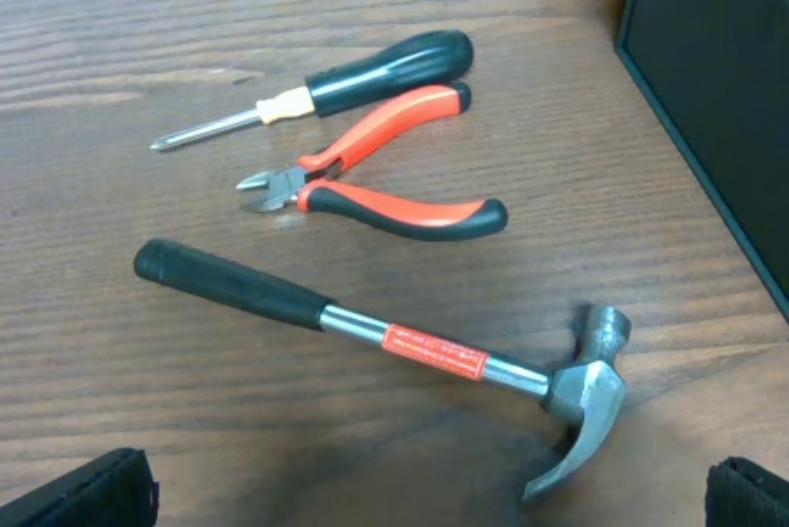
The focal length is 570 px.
Would the hammer at (578, 391) need a longer hook than the screwdriver at (422, 62) to pull it in to the camera? no
Relative to the hammer at (578, 391), is steering to the right a move away from or toward it? toward
To drag a cursor across this photo from the screwdriver at (422, 62) to the hammer at (578, 391), which way would you move the mouse, left or right? right
With view-space z negative in front of the camera, would the hammer at (578, 391) or the screwdriver at (422, 62) have a z of smaller magnitude? Answer the hammer at (578, 391) or the screwdriver at (422, 62). the hammer
Which way would a fan aimed from the red-handled pliers at (301, 186) at the screwdriver at (422, 62) push the air, right or left as seen by the camera? right
Looking through the wrist camera, on which side of the gripper would you find the red-handled pliers at (301, 186): right or left? left
